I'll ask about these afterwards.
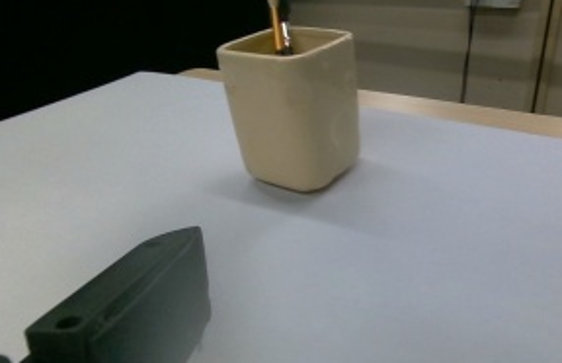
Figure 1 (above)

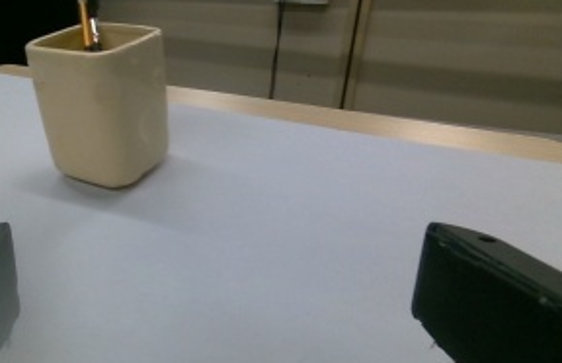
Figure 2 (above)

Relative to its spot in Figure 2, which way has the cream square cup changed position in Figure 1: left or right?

right

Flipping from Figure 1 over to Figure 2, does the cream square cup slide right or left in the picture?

left

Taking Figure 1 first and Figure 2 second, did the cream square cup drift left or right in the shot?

left

